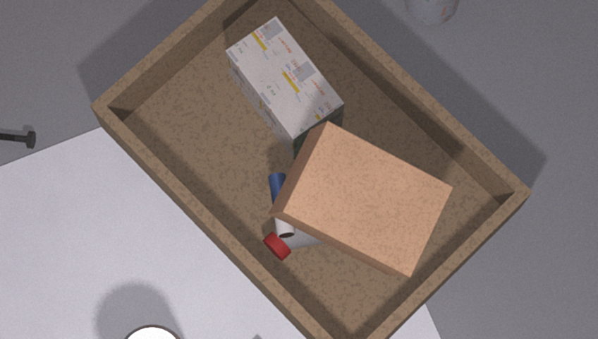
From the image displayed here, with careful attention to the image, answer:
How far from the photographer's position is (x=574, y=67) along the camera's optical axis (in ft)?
4.36

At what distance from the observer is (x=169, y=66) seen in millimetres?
1291

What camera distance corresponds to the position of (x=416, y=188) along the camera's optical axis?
113.9 centimetres

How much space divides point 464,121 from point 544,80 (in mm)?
101

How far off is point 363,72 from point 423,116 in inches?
3.70

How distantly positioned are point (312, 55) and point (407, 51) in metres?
0.11

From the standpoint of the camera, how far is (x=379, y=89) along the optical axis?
131.7 cm

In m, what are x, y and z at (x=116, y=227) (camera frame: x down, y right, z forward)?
(0.061, -0.195, 1.280)

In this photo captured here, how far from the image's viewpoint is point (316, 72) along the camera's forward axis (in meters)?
1.24

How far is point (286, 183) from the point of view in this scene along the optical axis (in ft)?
3.89

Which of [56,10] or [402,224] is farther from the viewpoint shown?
[56,10]

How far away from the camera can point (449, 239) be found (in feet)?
4.17

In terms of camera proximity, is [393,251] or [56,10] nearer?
[393,251]

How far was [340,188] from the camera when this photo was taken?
1126 millimetres

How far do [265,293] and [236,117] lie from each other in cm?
20.1

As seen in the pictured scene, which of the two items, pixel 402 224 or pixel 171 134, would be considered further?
pixel 171 134

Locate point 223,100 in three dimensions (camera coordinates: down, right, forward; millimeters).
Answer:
(-75, -83, 1314)
